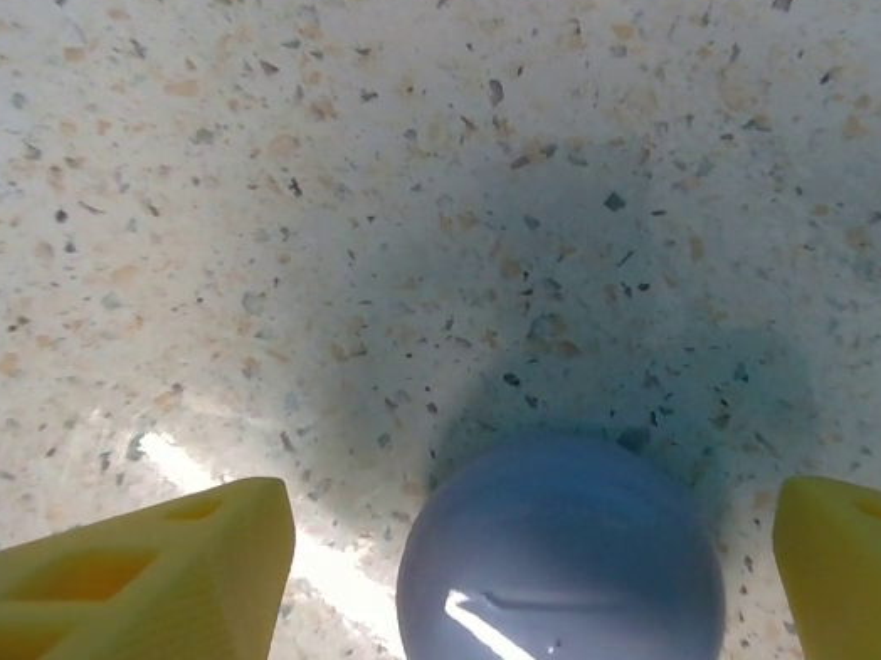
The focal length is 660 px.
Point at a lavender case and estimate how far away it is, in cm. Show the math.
Position in the image: (562, 576)
Opposite edges: (406, 546), (710, 546)
Span in pixels = 710 − 406 = 304 px
True span ≈ 4.4 cm
Distance = focal length × true span / span in pixels = 660 × 4.4 / 304 = 9.6 cm
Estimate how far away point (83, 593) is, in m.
0.071
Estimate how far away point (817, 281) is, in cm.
10.5
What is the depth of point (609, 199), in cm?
10.5
